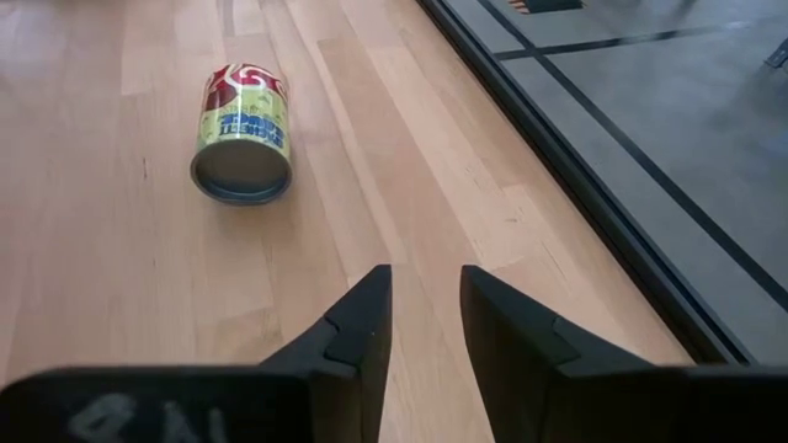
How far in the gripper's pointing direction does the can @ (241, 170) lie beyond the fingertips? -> 17.0 cm
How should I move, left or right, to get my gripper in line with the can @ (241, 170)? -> left
